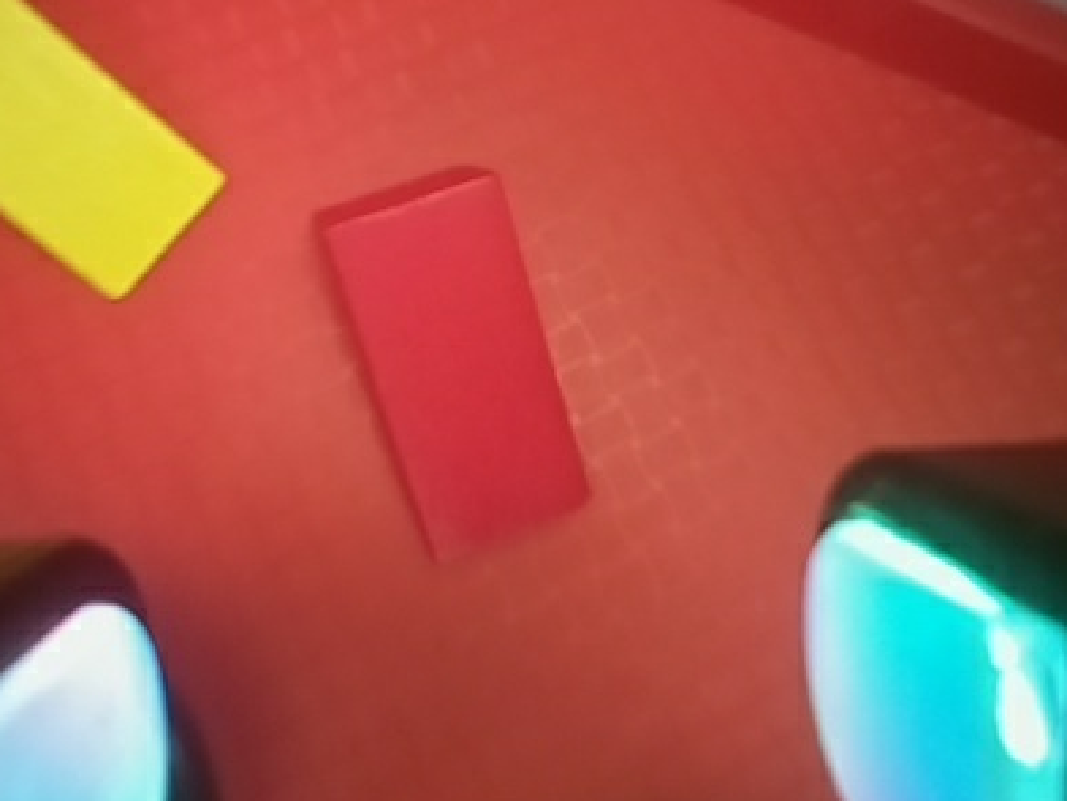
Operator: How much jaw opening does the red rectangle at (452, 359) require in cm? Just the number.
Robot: 2.9
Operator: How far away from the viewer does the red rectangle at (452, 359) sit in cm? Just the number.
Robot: 14.3
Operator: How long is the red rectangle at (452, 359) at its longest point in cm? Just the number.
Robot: 5.9
